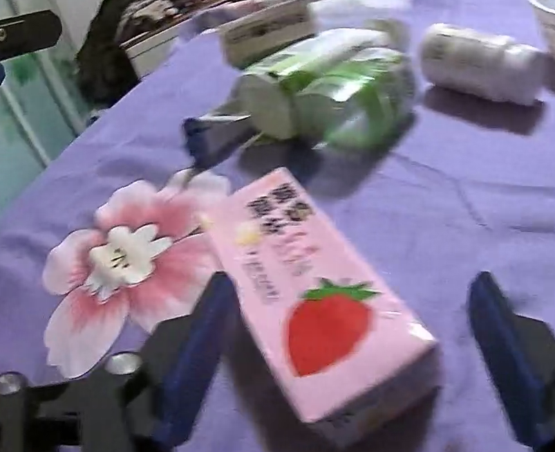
**Question:** For the log: distance between the pink strawberry milk carton at (321, 303) and the white bottle at (480, 64)?
Options: 4.2 in | 7.6 in
**Answer:** 7.6 in

**Question:** Ranking the white bottle at (480, 64) and the small box at (269, 30) by distance from the camera, which comes out farther?
Options: the small box | the white bottle
**Answer:** the small box

**Question:** From the camera's point of view, which is nearer: the pink strawberry milk carton at (321, 303) or point (227, 208)?
Options: the pink strawberry milk carton at (321, 303) | point (227, 208)
**Answer:** the pink strawberry milk carton at (321, 303)

